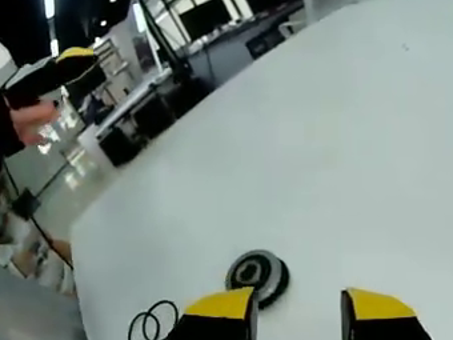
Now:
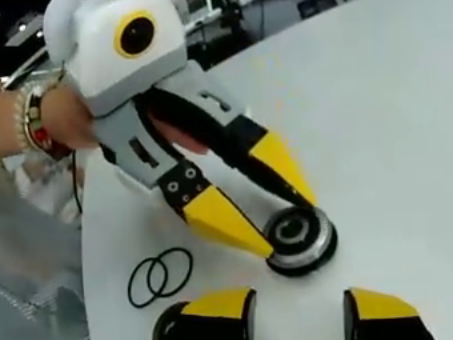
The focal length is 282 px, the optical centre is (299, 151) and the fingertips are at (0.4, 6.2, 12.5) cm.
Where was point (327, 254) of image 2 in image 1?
[279, 288]
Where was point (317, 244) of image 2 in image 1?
[270, 281]
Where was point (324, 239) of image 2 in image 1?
[275, 276]
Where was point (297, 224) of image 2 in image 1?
[253, 267]
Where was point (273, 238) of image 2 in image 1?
[235, 281]
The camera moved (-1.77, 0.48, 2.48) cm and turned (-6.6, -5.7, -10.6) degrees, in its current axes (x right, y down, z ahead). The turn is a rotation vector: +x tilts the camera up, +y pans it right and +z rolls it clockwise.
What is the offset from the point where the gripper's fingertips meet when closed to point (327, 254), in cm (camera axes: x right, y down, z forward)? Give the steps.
Same point in image 1: (279, 288)
Lens distortion: too large to triangulate
Depth ≈ 14.4 cm
Right of the camera ≈ 1.5 cm
Down from the camera ≈ 5.5 cm
Offset = (right, down, depth) - fingertips = (1.5, 5.5, 14.4) - (0.4, 6.2, 12.5) = (1.1, -0.7, 1.9) cm
If I closed now, would that point be between the fingertips? no
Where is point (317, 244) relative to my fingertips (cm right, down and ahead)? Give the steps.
Same point in image 1: (270, 281)
Lens distortion: too large to triangulate
Depth ≈ 14.1 cm
Right of the camera ≈ 1.0 cm
Down from the camera ≈ 4.9 cm
Offset = (right, down, depth) - fingertips = (1.0, 4.9, 14.1) - (0.4, 6.2, 12.5) = (0.6, -1.3, 1.6) cm
If I closed now, would that point be between the fingertips? no
